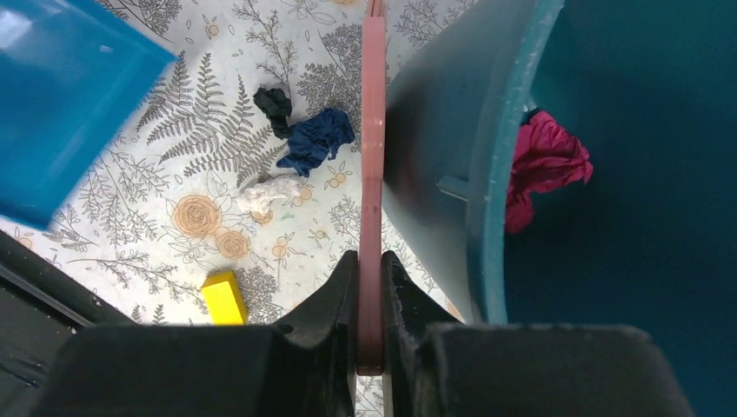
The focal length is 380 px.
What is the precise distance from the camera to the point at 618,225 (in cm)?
28.9

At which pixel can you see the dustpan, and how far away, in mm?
(60, 95), 199 mm

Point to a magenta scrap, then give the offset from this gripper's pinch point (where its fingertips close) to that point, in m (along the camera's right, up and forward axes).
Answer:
[543,165], offset (0.157, 0.061, 0.192)

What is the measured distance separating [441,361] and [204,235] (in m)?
0.350

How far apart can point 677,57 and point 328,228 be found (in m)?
0.295

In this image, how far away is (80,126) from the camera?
21.0cm

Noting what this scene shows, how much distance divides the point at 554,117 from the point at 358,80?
0.185 m

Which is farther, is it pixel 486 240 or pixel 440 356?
pixel 486 240

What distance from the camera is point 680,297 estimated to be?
229 millimetres

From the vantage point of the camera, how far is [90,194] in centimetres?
31.7

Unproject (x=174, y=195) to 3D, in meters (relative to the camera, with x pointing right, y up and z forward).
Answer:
(-0.175, 0.015, 0.331)

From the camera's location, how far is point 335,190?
36.0 cm

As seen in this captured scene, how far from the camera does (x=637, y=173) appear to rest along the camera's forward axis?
28.8cm

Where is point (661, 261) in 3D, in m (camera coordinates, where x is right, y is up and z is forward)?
(0.195, -0.033, 0.250)

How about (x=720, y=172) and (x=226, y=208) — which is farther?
(x=226, y=208)

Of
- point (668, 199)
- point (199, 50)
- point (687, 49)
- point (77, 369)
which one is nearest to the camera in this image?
point (77, 369)

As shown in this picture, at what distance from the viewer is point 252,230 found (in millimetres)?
352

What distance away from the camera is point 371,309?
0.358ft

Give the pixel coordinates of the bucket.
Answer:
(434, 122)

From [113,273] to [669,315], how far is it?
1.402 feet
